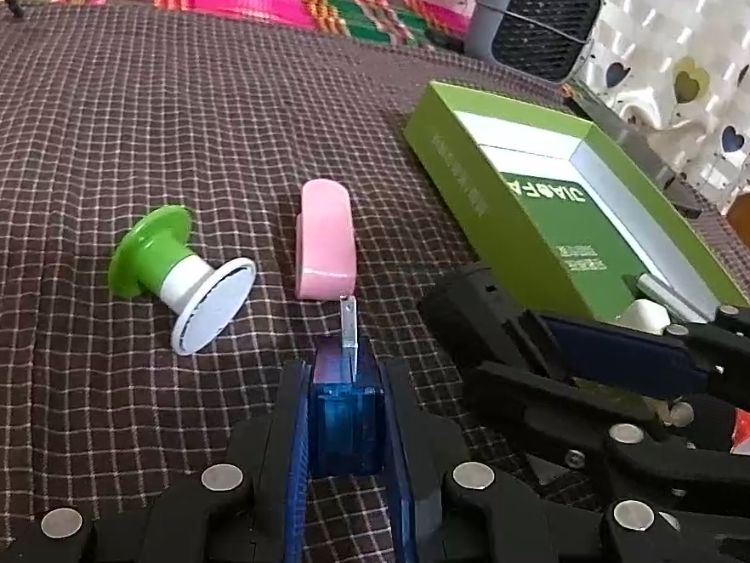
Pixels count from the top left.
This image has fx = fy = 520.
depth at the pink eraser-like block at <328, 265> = 16.7 cm.
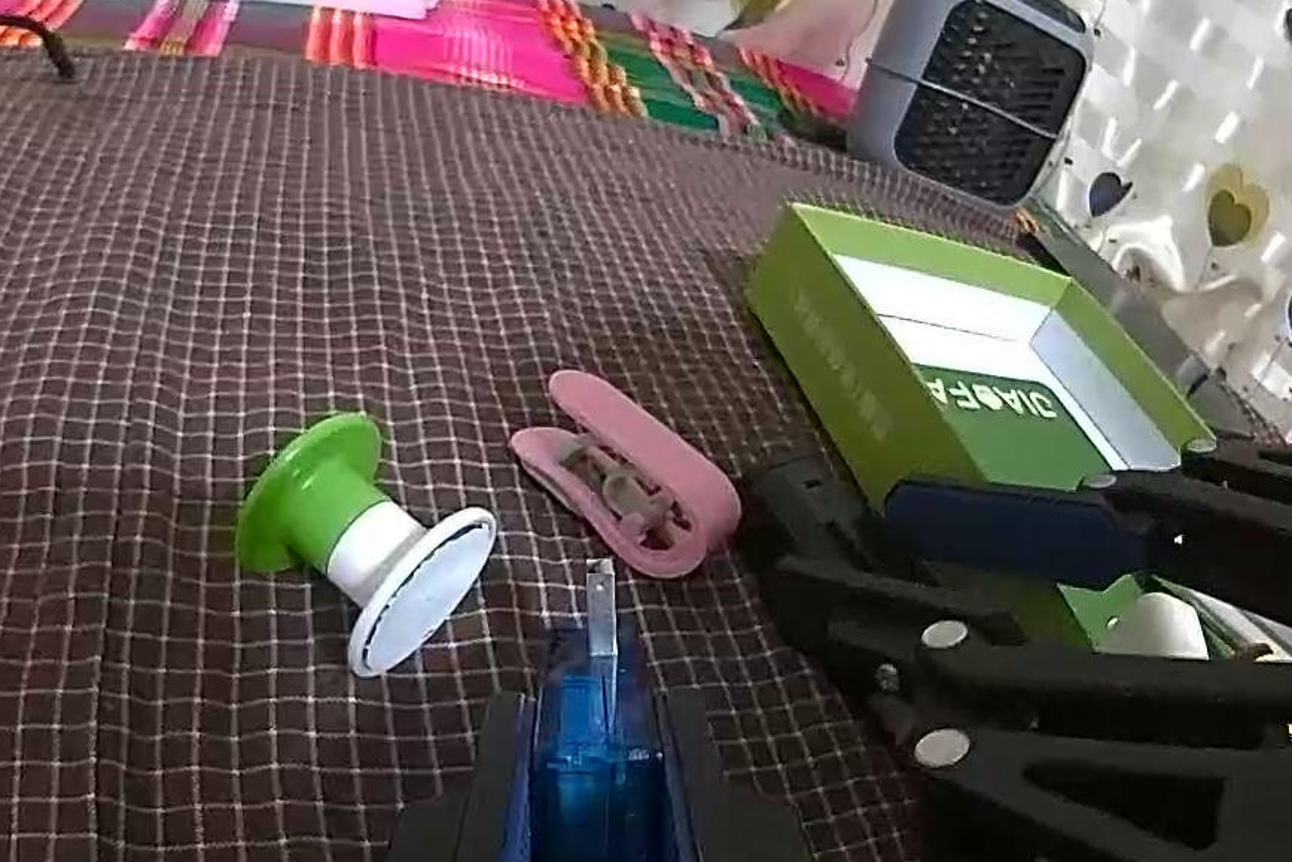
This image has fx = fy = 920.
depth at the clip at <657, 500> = 18.5 cm.
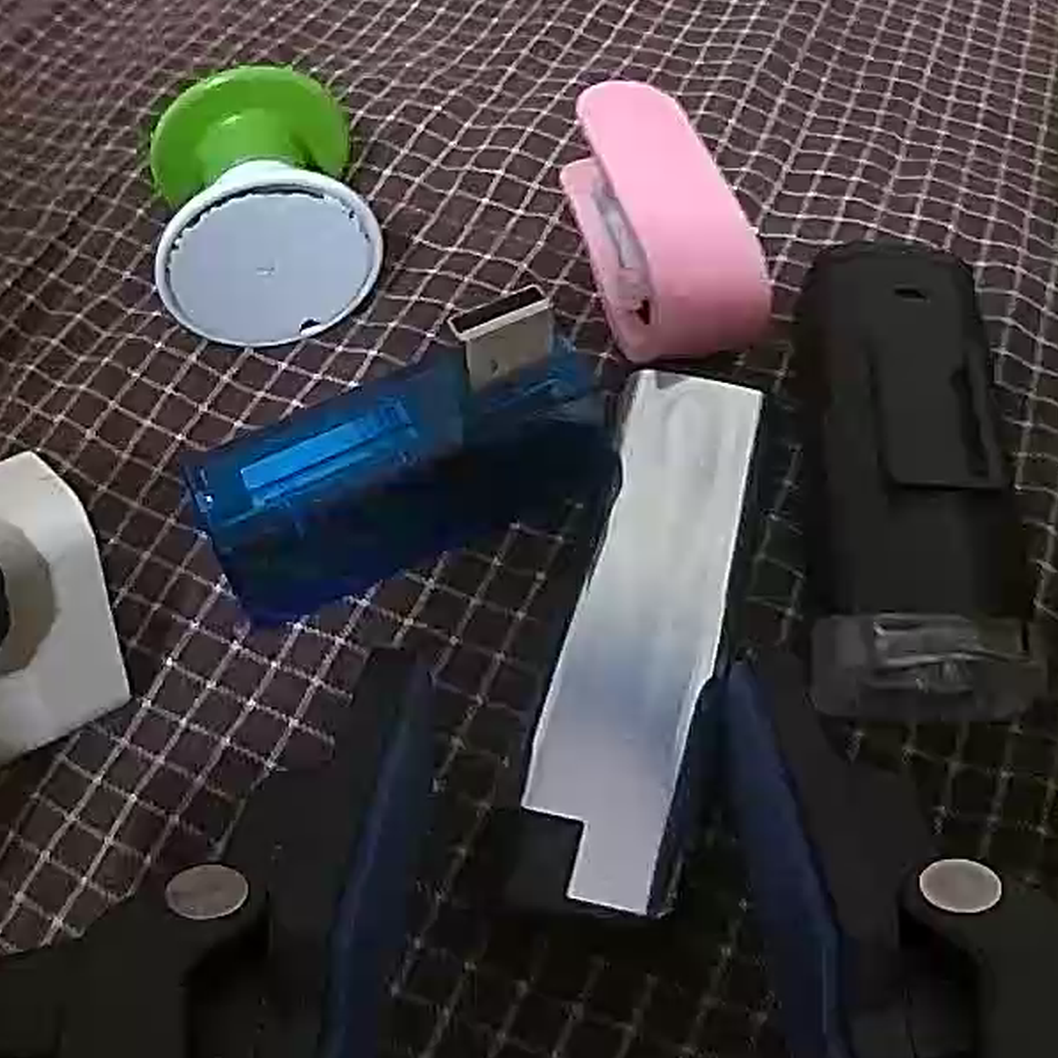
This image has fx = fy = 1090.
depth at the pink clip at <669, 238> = 14.9 cm.
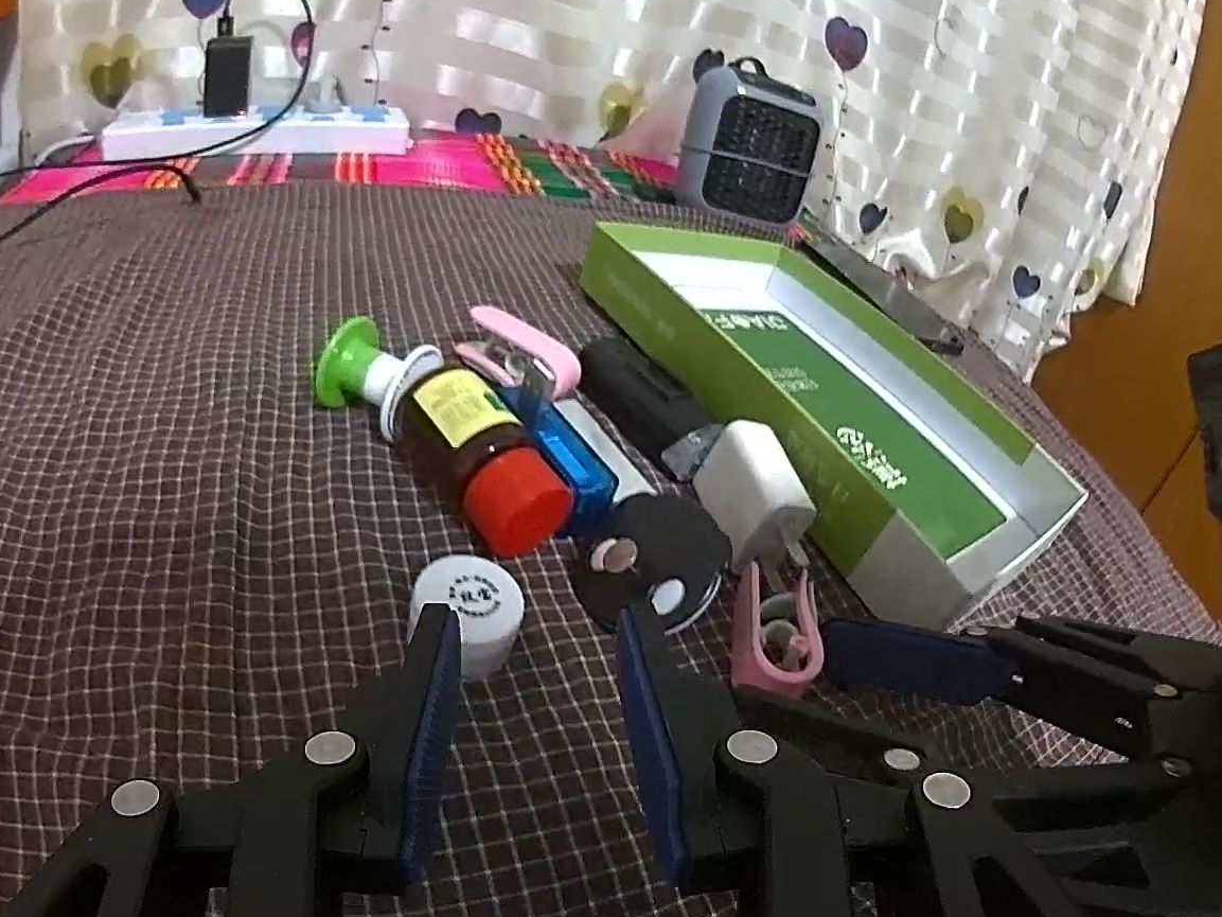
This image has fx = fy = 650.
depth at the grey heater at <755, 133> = 44.8 cm.
